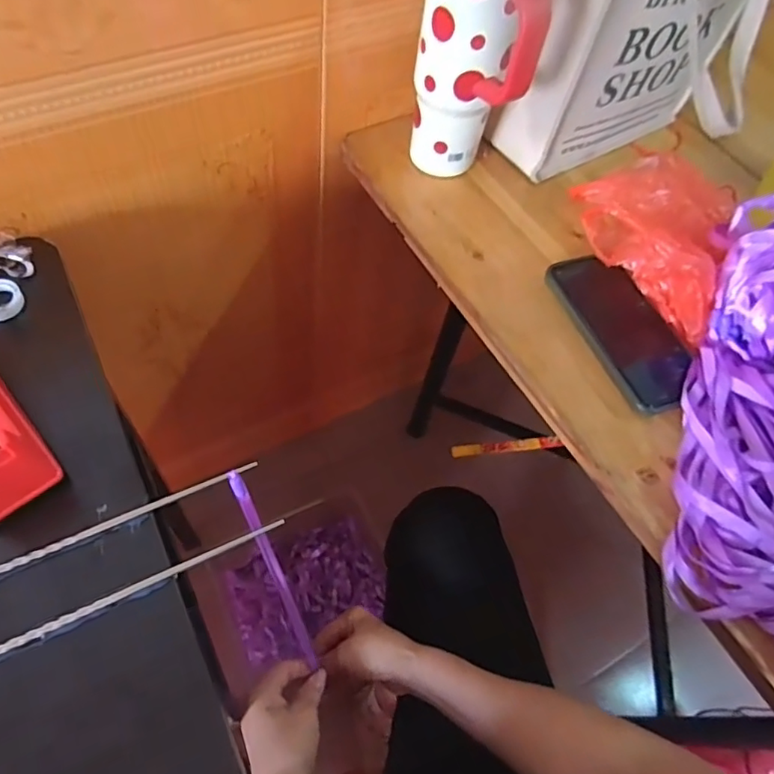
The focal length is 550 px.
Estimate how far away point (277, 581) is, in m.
0.464
